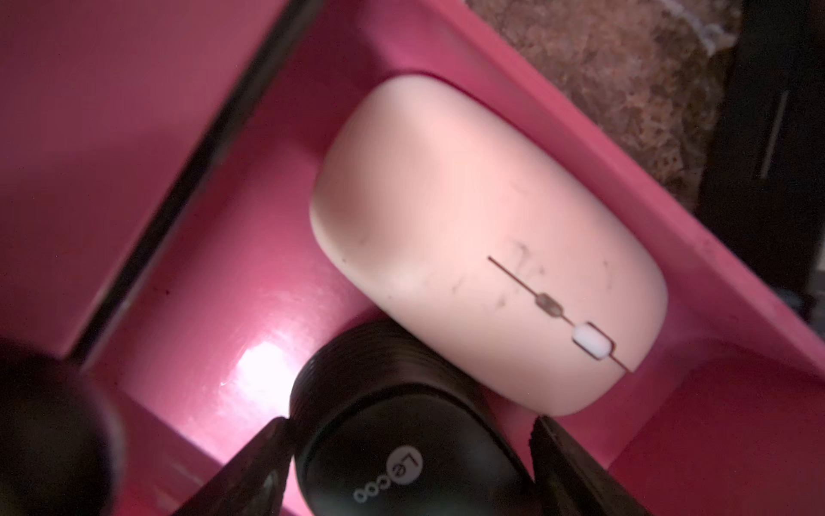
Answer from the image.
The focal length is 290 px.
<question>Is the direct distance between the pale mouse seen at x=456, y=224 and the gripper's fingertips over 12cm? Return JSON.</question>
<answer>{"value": false}</answer>
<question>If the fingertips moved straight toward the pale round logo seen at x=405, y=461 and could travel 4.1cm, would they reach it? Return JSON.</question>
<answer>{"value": true}</answer>
